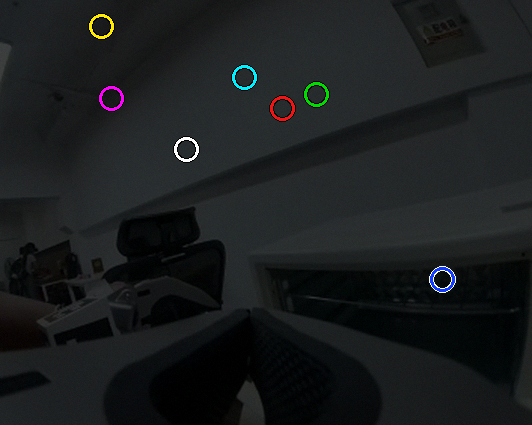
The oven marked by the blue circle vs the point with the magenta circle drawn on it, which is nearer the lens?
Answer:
the oven marked by the blue circle
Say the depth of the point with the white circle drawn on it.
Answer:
190 centimeters
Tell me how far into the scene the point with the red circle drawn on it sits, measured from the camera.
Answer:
151 centimeters
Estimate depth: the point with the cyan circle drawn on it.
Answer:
159 centimeters
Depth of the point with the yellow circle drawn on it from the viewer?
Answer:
152 centimeters
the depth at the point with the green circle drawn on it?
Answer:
140 centimeters
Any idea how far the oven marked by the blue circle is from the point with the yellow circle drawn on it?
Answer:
302 centimeters
